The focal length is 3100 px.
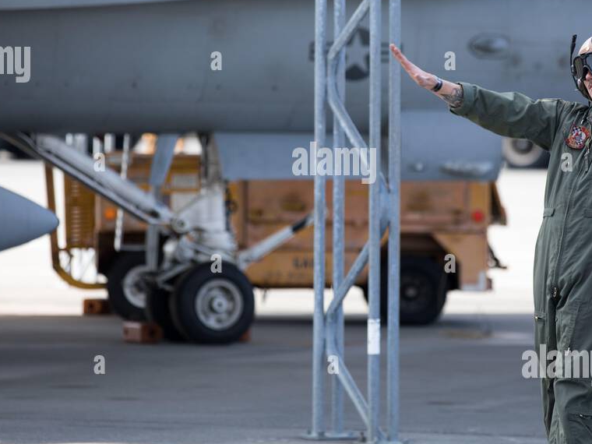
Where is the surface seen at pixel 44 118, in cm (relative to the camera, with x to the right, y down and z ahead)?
(-192, -79, 2379)

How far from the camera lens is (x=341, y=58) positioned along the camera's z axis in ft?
57.3

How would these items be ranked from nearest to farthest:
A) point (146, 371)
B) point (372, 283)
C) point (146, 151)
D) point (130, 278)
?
point (372, 283)
point (146, 371)
point (130, 278)
point (146, 151)

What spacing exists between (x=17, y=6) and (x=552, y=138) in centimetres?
1057

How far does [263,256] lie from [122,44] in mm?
3935

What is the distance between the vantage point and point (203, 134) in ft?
83.1

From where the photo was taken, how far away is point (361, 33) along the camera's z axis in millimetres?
24236

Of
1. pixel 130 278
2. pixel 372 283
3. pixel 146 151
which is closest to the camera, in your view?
pixel 372 283

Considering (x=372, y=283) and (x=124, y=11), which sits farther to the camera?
(x=124, y=11)

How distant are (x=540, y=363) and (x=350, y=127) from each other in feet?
17.1

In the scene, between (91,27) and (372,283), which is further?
(91,27)

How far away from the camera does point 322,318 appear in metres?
17.1

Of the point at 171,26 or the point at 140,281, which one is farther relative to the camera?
the point at 140,281

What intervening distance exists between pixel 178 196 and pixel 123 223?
95.1 inches

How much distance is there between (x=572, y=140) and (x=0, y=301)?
2152 cm

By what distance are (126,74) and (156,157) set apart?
2.50m

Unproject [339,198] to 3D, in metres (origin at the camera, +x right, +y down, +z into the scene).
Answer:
(0.24, -0.13, 17.19)

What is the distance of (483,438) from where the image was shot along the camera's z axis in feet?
56.6

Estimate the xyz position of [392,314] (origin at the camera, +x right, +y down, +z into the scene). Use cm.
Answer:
(52, 49, 1664)

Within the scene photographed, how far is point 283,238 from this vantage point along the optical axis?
26.3m

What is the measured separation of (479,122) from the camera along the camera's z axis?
40.3 feet

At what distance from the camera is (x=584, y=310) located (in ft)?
37.4

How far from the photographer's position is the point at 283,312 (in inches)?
1276
